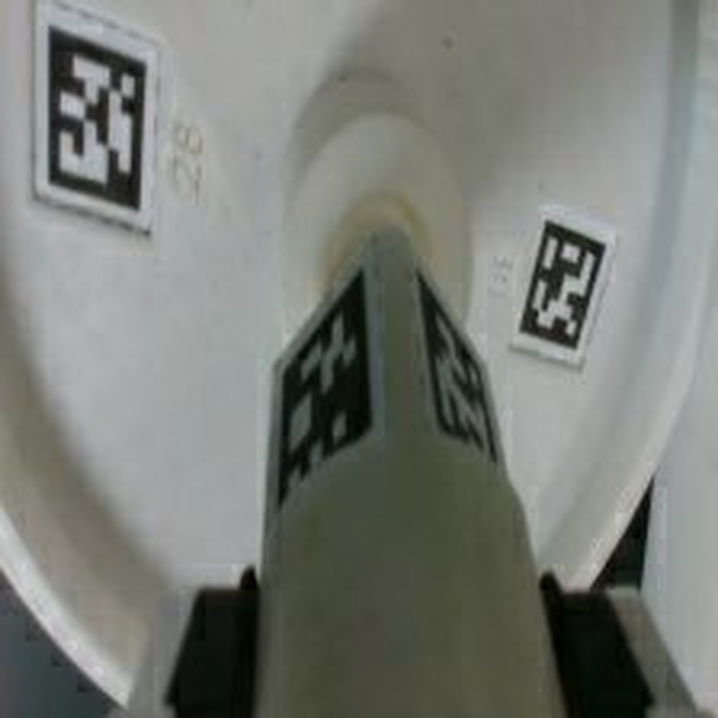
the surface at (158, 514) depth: 14.5 centimeters.
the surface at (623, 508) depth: 16.2 centimeters.
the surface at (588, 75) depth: 13.2 centimeters.
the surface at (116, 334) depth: 13.0 centimeters.
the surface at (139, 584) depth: 14.8 centimeters.
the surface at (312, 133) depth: 12.2 centimeters.
